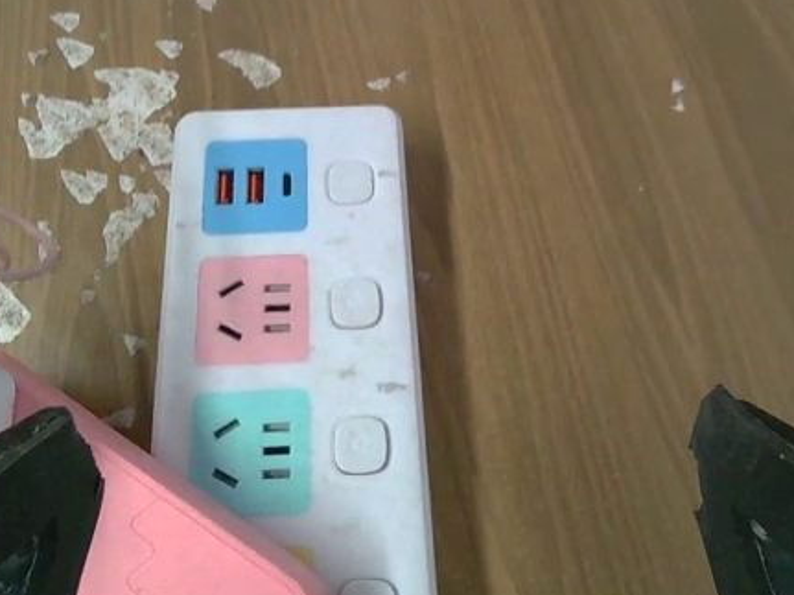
(1) Would a sideways shift to the camera's left take the gripper toward or away from the socket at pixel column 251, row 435?
Solution: toward
(2) Suppose the socket gets bumped leftward in the photo. Does that move it toward the centre?
Solution: no
(3) If the arm jogs its gripper a bit to the right in the camera image, does that move it toward or away from the pink adapter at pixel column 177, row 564?
Solution: away from
